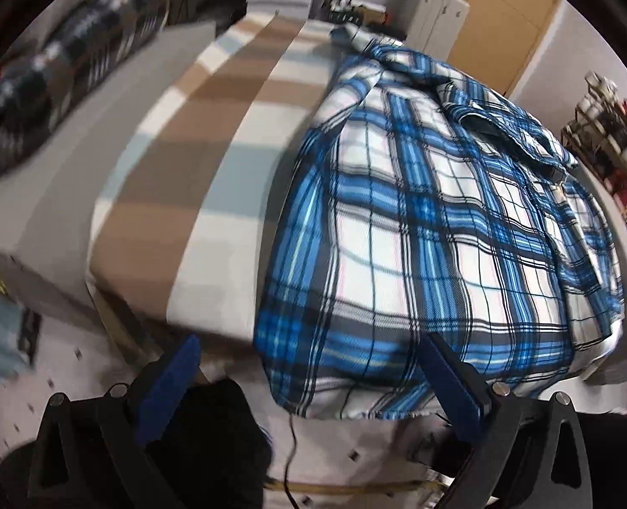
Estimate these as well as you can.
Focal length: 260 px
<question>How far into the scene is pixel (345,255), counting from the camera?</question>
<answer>11.9 centimetres.</answer>
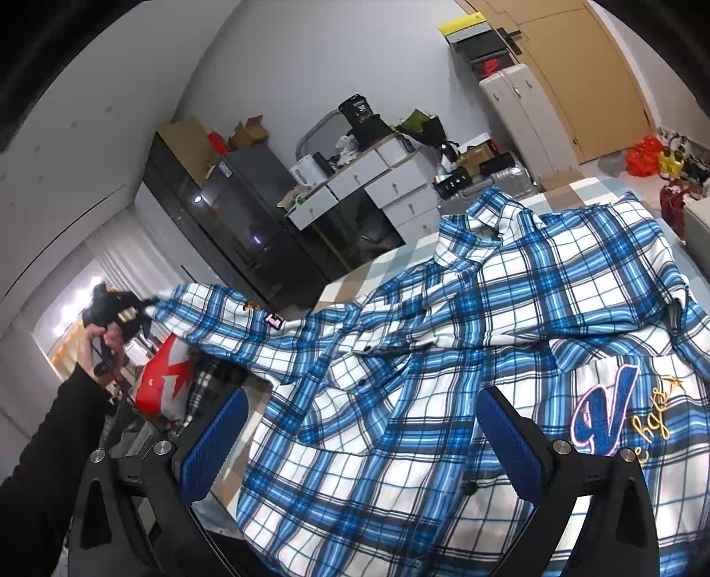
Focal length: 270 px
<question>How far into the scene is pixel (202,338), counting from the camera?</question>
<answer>40.7 centimetres.</answer>
